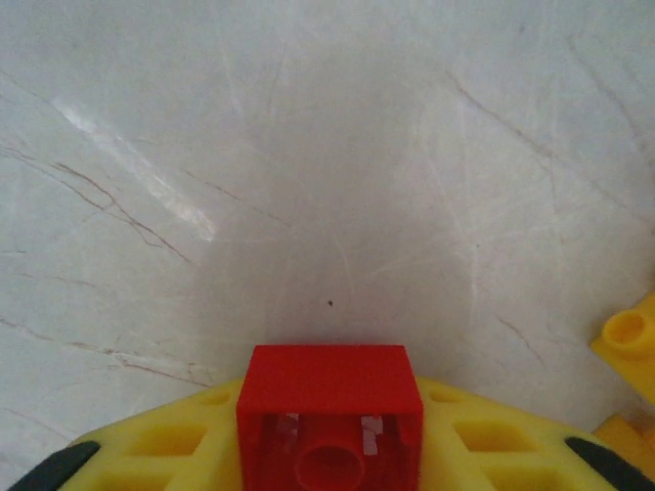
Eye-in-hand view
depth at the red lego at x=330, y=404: 7 cm
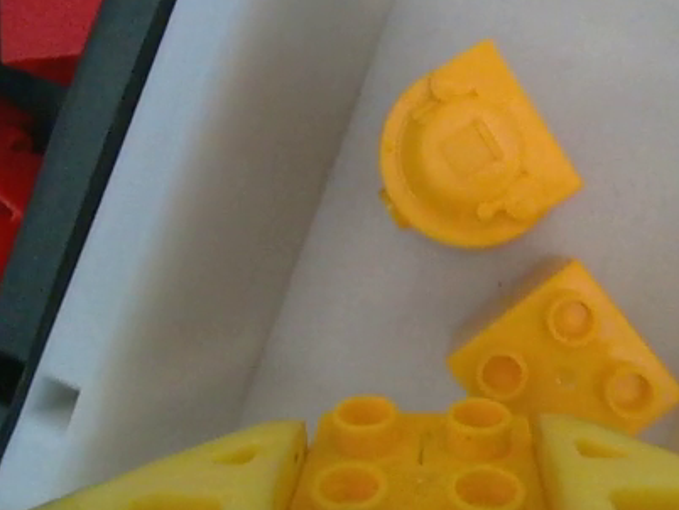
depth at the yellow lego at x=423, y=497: 8 cm
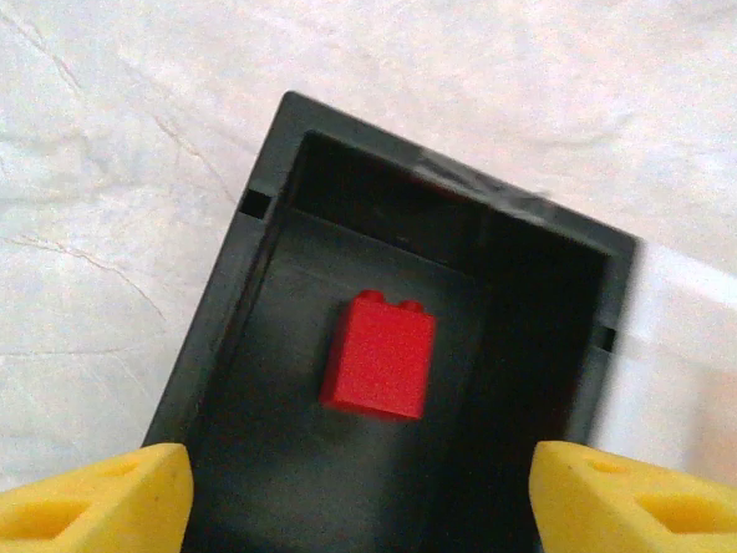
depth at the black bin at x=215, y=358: 13 cm
